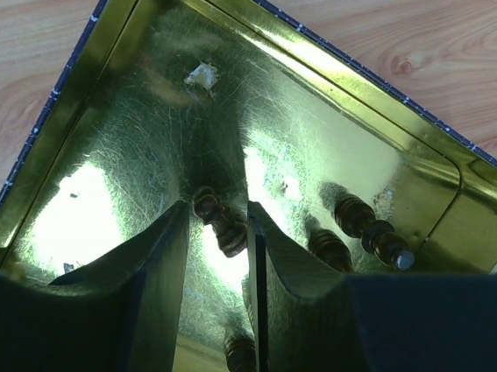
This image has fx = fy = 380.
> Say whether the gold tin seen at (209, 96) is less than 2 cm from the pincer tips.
No.
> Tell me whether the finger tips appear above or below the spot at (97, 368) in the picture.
Above.
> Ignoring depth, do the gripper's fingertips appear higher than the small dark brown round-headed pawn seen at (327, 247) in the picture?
Yes.
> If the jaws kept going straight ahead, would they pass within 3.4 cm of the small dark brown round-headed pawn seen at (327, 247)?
No.
